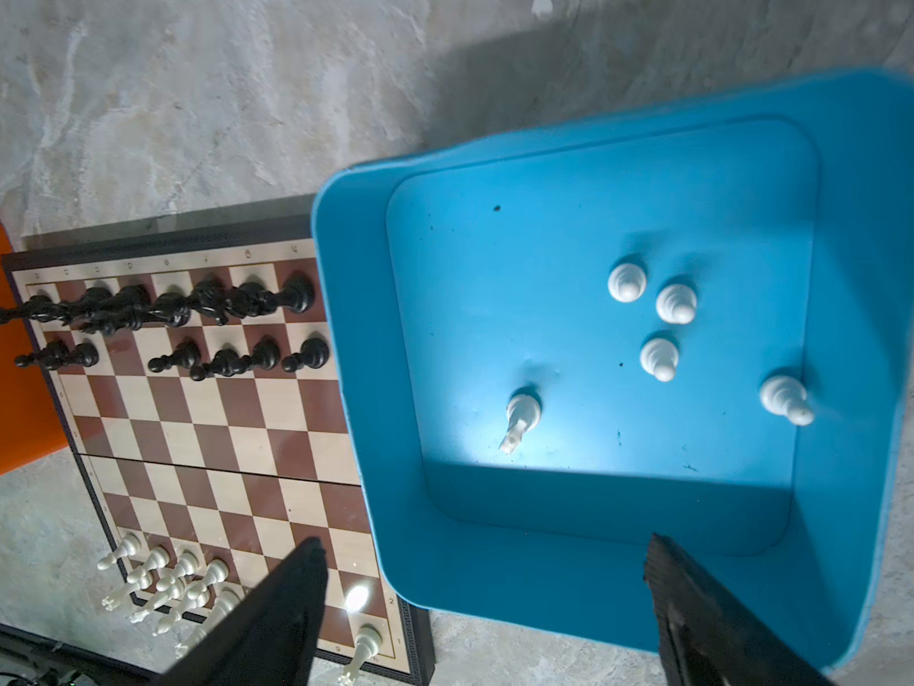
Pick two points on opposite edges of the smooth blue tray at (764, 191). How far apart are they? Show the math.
Real size ≈ 18.5 cm
Opposite edges: (329, 318), (905, 374)
Size in pixels = √((905 − 329)² + (374 − 318)²) = 579 px
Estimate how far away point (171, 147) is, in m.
0.226
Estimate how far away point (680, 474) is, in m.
0.186
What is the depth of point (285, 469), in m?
0.243
